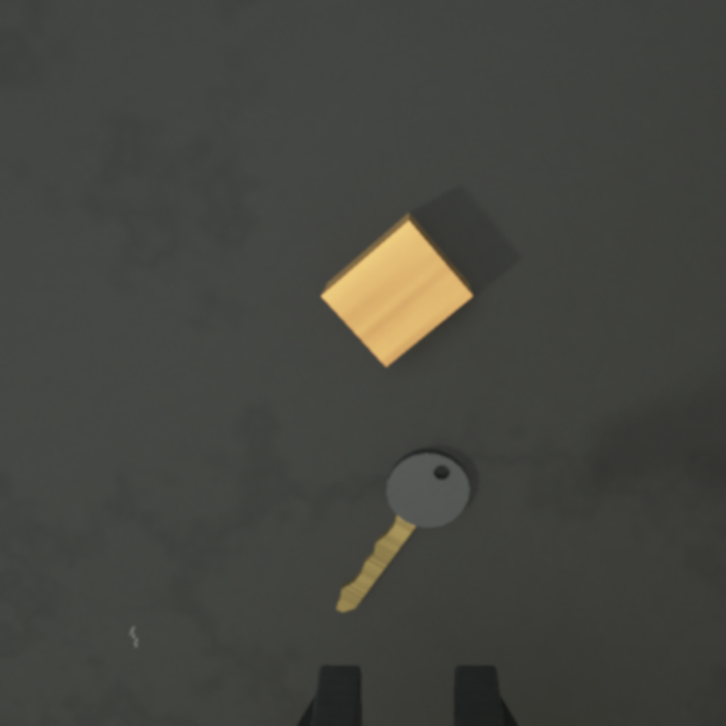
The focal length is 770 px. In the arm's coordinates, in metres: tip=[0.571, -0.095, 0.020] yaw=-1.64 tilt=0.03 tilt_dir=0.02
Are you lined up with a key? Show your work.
Key: at (411, 510)
Where the gripper would land: (408, 528)
Offset right in the picture ≈ 0.001 m
Offset up in the picture ≈ 0.006 m
Picture right, in the arm's axes = (cos(yaw), sin(yaw)) = (cos(-1.64), sin(-1.64)) = (-0.069, -0.998)
Picture up, in the arm's axes = (-sin(yaw), cos(yaw)) = (0.998, -0.069)
Move = offset right × picture right + offset up × picture up = 0.001 × (-0.069, -0.998) + 0.006 × (0.998, -0.069) = (0.006, -0.001) m
New position = tip + move = (0.571, -0.095) + (0.006, -0.001) = (0.577, -0.096) m
Distance to move = √(0.006² + (-0.001)²) = 0.006 m
Lined up (within 0.02 m)? 0.006 < 0.02, so yes
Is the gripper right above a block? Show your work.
Block: at (397, 290)
Where the gripper would land: (408, 528)
Offset right in the picture ≈ -0.002 m
Offset up in the picture ≈ 0.065 m
Picture right, in the arm's axes = (cos(yaw), sin(yaw)) = (cos(-1.64), sin(-1.64)) = (-0.069, -0.998)
Picture up, in the arm's axes = (-sin(yaw), cos(yaw)) = (0.998, -0.069)
Move = offset right × picture right + offset up × picture up = -0.002 × (-0.069, -0.998) + 0.065 × (0.998, -0.069) = (0.065, -0.002) m
New position = tip + move = (0.571, -0.095) + (0.065, -0.002) = (0.636, -0.097) m
Distance to move = √(0.065² + (-0.002)²) = 0.065 m
Lined up (within 0.02 m)? 0.065 ≥ 0.02, so no
